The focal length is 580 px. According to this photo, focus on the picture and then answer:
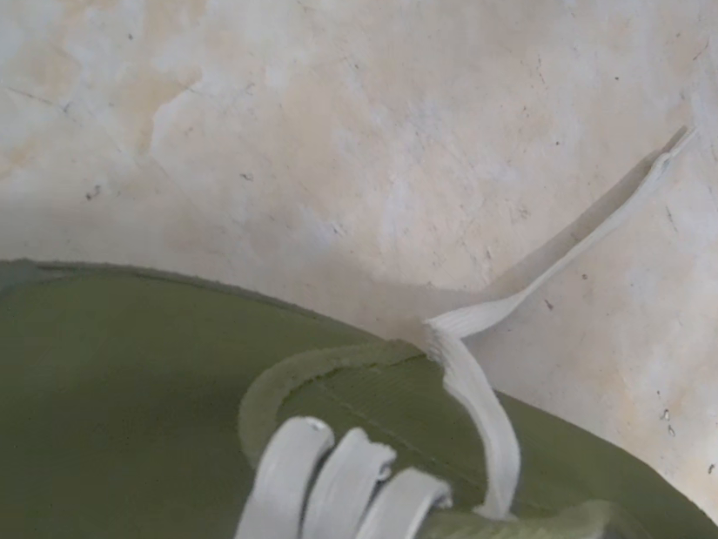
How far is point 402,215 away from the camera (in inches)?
7.50

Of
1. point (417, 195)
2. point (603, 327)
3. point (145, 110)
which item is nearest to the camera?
point (145, 110)

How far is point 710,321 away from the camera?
24.6cm

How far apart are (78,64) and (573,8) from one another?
0.573ft

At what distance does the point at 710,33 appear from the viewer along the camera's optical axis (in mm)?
260

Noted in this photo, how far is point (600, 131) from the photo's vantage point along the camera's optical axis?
22.9 cm

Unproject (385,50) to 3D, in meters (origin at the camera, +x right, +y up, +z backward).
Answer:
(0.009, 0.064, -0.194)

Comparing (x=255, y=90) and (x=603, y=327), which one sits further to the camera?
(x=603, y=327)

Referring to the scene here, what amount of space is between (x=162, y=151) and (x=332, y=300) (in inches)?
2.41

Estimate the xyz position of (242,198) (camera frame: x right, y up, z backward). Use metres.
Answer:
(-0.033, 0.018, -0.170)

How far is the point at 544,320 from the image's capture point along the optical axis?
21.0cm

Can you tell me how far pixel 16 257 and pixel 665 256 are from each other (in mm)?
229

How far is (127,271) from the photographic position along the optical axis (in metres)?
0.15

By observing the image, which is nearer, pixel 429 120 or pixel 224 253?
pixel 224 253

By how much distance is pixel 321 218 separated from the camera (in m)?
0.18

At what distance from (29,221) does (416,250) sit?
0.11 meters

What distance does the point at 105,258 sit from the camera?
15.4cm

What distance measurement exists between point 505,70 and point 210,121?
0.11m

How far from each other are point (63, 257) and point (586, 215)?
177 mm

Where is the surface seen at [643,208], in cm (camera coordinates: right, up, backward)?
(11.5, 2.2, -23.5)

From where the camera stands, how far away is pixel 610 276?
0.22 meters

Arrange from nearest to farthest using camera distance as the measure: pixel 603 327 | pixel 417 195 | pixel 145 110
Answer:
pixel 145 110 < pixel 417 195 < pixel 603 327

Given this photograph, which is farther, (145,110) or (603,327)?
(603,327)
